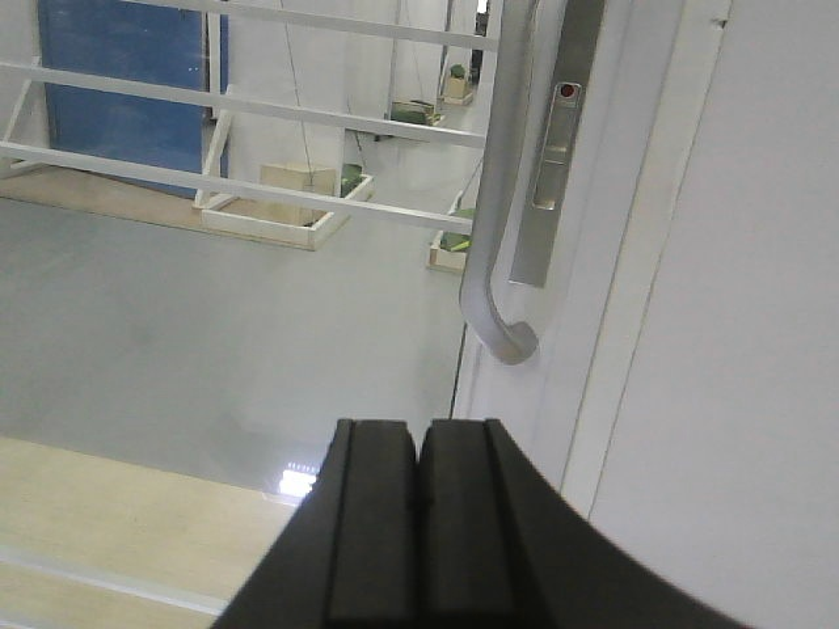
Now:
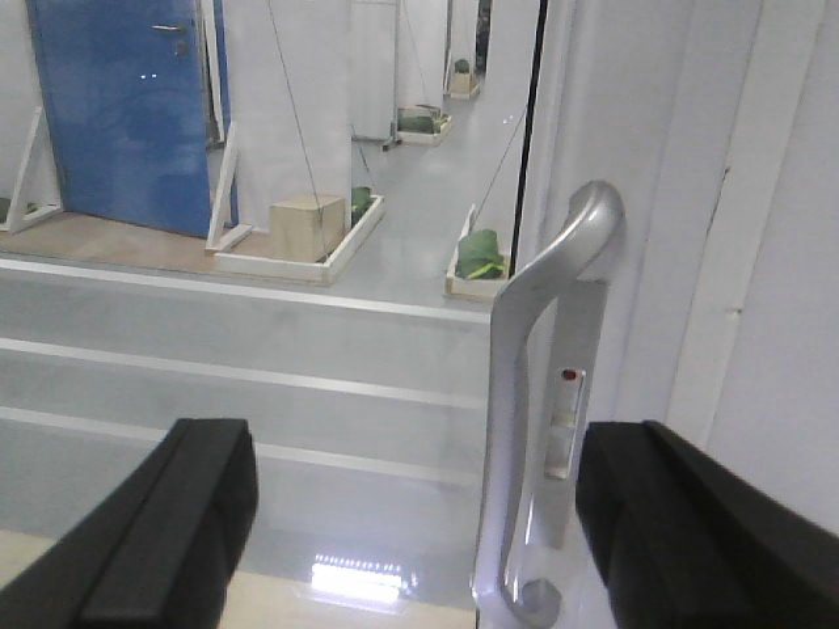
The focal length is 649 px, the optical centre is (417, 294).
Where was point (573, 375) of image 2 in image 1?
[570, 90]
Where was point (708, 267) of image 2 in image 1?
out of view
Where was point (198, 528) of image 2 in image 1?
on the gripper
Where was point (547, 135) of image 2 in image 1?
out of view
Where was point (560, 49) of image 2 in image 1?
out of view
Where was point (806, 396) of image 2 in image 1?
[779, 107]
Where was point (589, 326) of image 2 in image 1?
[589, 33]
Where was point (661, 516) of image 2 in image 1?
on the gripper
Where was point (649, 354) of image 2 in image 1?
[641, 61]
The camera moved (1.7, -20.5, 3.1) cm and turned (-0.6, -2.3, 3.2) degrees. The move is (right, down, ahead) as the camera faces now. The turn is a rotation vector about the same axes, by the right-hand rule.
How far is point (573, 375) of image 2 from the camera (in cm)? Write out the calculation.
Match in image 1: (570, 90)
Lens distortion: small
With the camera's turn undone = (570, 90) rotated by (0.6, 2.3, -3.2) degrees = (586, 71)
Parallax in y = 71 - 375 = -304 px
Pixels from centre = 71 - 294 = -223 px
Depth = (focal length * move down - pixels from centre * move ahead) / parallax = (649 * (-20.5) - (-223) * 3.1) / (-304) = (-13304.5 - (-691.3)) / (-304) = -12613.2 / (-304) = 41.5 cm
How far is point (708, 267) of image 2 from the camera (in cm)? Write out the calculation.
Match in image 1: out of view, so can't triangulate
Depth ≈ 37.5 cm
